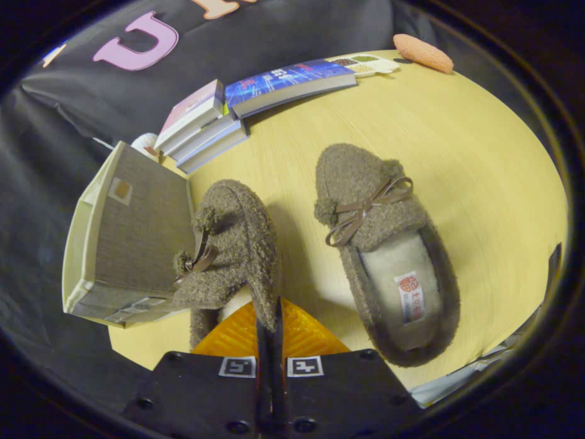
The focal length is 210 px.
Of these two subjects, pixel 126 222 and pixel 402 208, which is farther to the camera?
pixel 126 222

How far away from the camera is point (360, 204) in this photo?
0.15 metres

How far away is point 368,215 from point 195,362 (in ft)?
0.47

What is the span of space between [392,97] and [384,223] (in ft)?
1.08

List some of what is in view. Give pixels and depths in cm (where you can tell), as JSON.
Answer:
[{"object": "desk", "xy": [468, 148]}, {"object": "storage box", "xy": [128, 242], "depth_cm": 15.7}]

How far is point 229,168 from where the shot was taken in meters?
0.35

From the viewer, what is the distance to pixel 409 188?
0.445 ft

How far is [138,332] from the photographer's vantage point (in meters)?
0.28

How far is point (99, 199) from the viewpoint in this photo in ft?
0.45

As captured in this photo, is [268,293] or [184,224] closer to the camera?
[268,293]

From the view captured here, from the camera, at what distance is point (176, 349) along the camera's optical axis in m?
0.23

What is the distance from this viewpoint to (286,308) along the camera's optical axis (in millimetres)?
120

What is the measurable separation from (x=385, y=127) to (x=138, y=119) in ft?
2.96

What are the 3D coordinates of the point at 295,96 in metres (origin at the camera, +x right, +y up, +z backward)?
(0.012, 0.275, -0.335)

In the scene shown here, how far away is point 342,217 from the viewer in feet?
0.52

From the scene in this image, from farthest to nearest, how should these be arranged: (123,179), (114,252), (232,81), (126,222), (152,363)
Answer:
(232,81) → (152,363) → (123,179) → (126,222) → (114,252)

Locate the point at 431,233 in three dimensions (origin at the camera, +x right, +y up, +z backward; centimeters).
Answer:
(10.9, -1.1, -13.6)

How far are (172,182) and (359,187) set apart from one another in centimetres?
30.1
